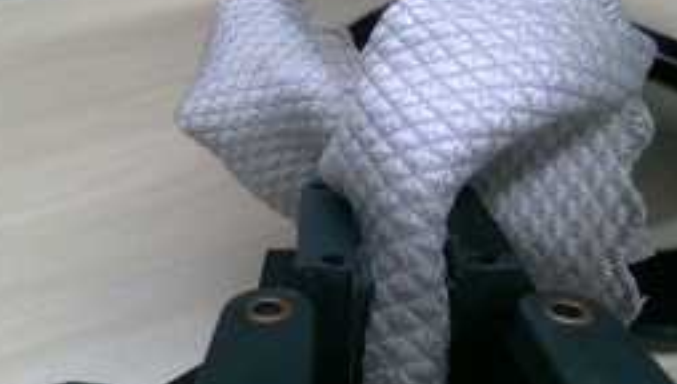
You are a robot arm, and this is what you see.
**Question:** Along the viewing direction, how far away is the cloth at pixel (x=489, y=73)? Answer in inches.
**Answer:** 3.5

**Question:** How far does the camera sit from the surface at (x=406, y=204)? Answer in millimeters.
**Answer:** 85

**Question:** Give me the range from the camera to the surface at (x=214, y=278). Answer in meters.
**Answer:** 0.231

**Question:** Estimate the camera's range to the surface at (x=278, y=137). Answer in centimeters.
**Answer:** 12.3

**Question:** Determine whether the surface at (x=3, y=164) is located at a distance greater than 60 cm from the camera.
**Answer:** No

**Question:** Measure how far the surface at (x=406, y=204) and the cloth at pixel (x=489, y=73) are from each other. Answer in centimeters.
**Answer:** 2.4

